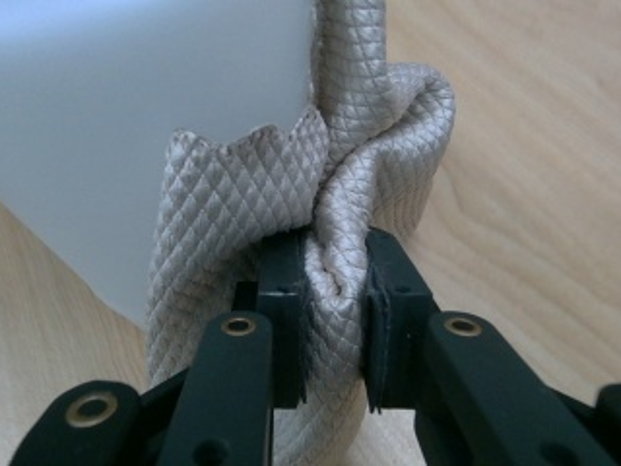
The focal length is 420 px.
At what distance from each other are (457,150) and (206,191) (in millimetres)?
148

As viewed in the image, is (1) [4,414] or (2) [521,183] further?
(2) [521,183]

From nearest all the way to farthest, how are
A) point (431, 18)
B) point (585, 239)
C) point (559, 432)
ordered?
point (559, 432), point (585, 239), point (431, 18)

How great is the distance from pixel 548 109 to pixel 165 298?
0.199 metres

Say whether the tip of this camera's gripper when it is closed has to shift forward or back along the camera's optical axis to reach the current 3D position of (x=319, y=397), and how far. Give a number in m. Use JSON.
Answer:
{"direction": "back", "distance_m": 0.027}

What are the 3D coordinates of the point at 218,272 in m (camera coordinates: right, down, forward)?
(-0.019, 0.008, 0.087)

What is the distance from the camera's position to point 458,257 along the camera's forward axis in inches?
6.46

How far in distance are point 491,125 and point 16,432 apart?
0.737ft

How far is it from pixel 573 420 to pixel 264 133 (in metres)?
0.060

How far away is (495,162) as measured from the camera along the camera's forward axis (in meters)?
0.188

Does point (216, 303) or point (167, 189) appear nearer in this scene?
point (167, 189)

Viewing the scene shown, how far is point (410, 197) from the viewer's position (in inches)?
5.16

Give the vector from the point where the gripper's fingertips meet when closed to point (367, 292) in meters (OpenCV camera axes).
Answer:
(0.008, 0.003, -0.030)

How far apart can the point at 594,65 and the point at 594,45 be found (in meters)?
0.016

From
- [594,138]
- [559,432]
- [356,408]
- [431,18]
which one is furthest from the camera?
[431,18]

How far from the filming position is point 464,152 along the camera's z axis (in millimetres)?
191

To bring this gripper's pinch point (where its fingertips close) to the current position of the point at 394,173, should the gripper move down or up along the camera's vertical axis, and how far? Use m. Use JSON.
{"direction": "up", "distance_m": 0.024}

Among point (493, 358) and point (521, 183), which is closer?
point (493, 358)

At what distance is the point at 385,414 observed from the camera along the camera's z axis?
5.32 inches

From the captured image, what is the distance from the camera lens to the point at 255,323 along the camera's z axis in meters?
0.071

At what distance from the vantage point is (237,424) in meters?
0.050

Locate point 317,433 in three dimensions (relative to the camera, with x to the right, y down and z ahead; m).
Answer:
(0.001, 0.042, 0.088)

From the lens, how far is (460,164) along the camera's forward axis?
188 millimetres

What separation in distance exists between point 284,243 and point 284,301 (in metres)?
0.020

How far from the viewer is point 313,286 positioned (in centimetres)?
8.4

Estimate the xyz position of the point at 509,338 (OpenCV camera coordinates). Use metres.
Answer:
(0.068, 0.036, 0.147)

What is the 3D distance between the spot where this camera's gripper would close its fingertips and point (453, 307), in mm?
66
